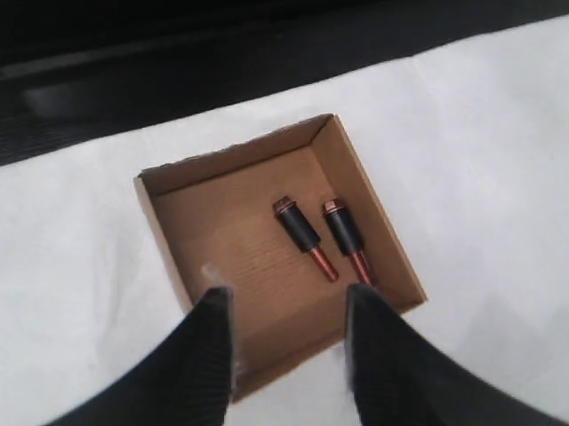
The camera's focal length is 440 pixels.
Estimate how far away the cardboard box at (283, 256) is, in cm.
29.7
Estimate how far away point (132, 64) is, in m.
0.354
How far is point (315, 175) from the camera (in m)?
0.352
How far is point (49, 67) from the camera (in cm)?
33.8
